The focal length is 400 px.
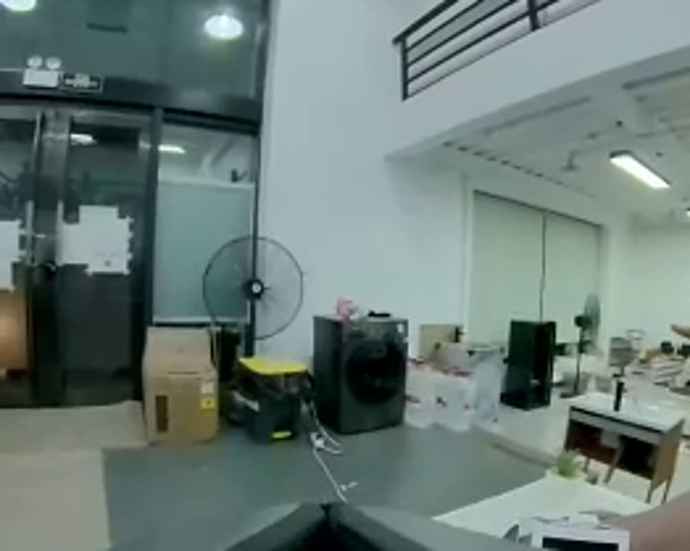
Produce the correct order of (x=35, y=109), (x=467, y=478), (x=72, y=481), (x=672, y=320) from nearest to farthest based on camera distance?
(x=72, y=481), (x=467, y=478), (x=35, y=109), (x=672, y=320)

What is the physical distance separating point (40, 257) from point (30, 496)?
2.204 metres

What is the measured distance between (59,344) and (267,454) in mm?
2199

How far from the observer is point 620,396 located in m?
2.105

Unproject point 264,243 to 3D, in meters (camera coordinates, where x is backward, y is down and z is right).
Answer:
(-3.800, -0.311, -0.772)

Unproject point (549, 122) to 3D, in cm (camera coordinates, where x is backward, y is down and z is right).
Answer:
(-365.4, -153.1, 201.3)

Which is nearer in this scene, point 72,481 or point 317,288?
point 72,481

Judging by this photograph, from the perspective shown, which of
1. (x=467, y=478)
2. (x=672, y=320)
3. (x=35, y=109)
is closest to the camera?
(x=467, y=478)

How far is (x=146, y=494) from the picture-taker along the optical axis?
189.7 cm

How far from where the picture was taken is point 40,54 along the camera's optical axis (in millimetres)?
3007

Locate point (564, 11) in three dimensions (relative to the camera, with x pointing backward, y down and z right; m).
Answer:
(-2.651, -2.074, 1.713)

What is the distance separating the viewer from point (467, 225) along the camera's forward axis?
5011 millimetres

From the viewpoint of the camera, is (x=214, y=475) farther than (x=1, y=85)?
No

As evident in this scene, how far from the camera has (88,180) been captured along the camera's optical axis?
3.226m

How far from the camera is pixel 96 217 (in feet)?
10.698

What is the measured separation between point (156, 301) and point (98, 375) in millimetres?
888

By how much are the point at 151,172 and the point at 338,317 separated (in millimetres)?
2214

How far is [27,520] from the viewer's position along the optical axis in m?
1.424

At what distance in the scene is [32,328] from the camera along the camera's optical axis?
9.778ft

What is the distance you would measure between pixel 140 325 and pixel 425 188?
11.320 ft

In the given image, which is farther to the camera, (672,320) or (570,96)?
(672,320)

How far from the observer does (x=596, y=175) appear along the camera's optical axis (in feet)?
16.704

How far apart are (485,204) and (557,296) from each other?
2.238 metres
